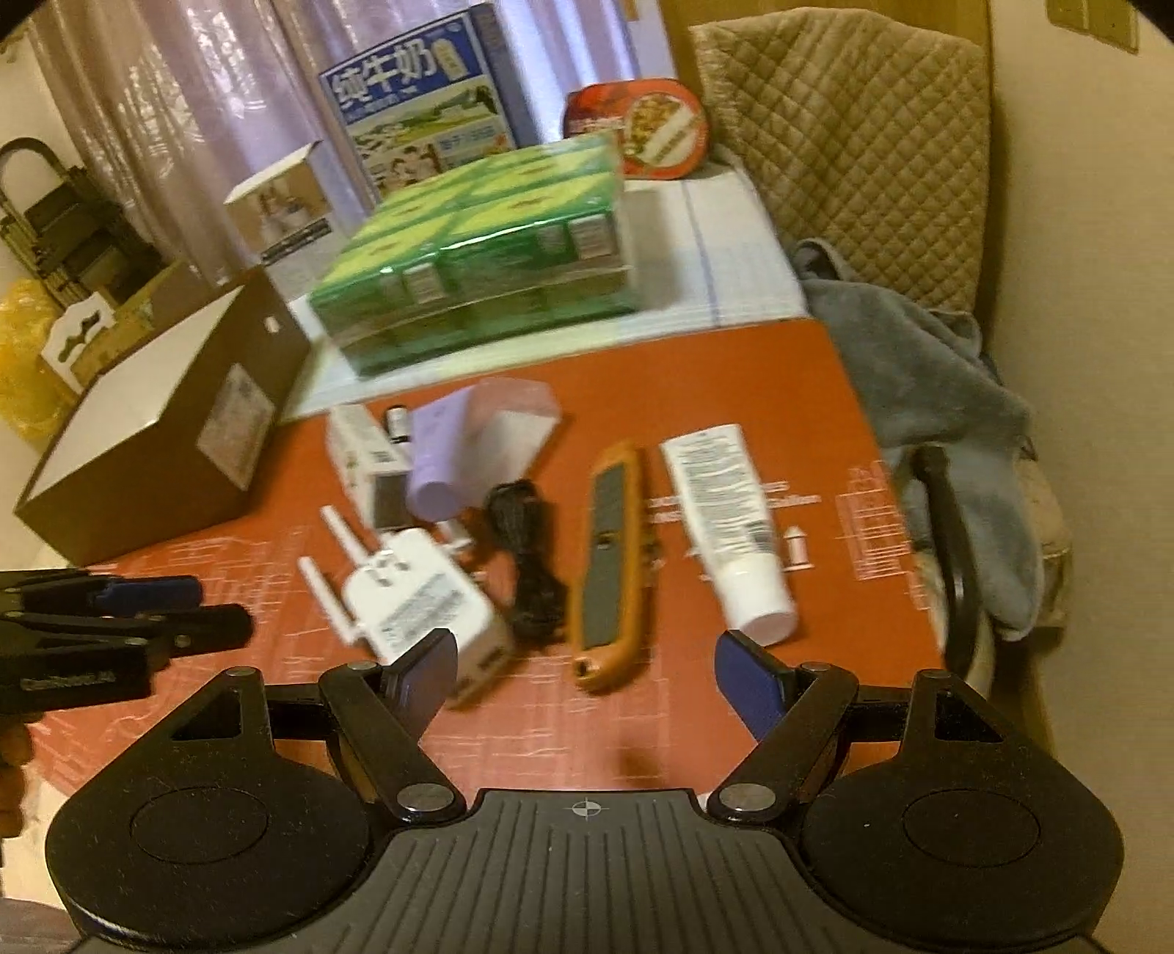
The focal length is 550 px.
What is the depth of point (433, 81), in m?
0.497
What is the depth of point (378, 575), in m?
0.277
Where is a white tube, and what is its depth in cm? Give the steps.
Position in the image: (719, 492)
Endpoints: (696, 549), (772, 526)
Apparent size = sqrt((772 - 696)**2 + (549 - 526)**2) = 79 px
Real size ~ 3.9 cm
Distance = focal length * real size / apparent size = 550 * 3.9 / 79 = 27.2 cm
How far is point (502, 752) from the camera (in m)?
0.236
